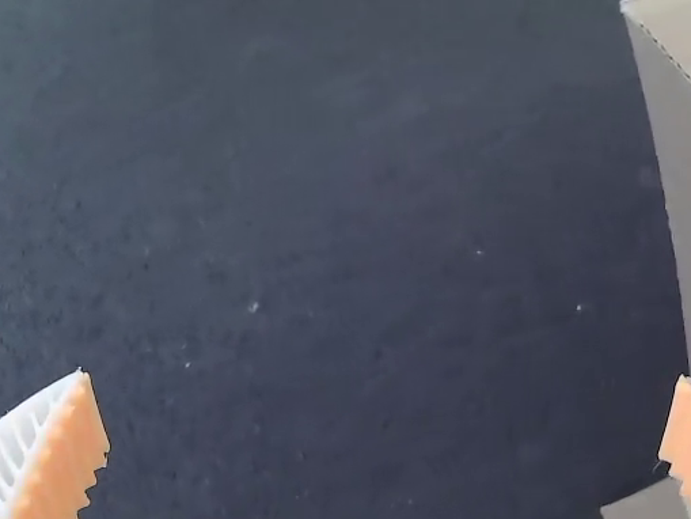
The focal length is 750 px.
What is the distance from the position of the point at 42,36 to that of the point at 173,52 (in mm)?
92

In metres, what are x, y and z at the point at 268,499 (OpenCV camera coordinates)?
(-0.031, 0.092, 0.274)

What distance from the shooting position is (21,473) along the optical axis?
3.84 inches

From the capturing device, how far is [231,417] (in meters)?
0.288

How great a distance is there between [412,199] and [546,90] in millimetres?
91

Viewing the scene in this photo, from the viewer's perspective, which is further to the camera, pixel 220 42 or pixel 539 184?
pixel 220 42

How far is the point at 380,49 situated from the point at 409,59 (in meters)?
0.015

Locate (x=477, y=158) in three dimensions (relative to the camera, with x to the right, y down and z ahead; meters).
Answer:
(0.059, -0.046, 0.332)

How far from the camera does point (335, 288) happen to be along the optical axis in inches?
12.17

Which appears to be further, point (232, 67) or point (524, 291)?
point (232, 67)

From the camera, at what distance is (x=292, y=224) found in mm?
322

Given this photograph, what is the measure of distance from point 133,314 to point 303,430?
0.089 meters

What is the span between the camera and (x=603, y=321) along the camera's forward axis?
0.972ft

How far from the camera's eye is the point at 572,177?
0.326m

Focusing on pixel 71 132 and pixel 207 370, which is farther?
pixel 71 132

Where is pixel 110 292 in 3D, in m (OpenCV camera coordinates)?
(-0.103, 0.014, 0.314)

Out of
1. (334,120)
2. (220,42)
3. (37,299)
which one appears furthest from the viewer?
(220,42)

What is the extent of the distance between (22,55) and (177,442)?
0.808 ft

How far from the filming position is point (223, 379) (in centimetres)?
29.5

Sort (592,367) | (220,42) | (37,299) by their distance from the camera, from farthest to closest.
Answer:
(220,42) > (37,299) > (592,367)

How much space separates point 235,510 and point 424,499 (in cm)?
7.3

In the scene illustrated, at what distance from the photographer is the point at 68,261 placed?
0.322m

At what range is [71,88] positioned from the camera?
36.5 centimetres
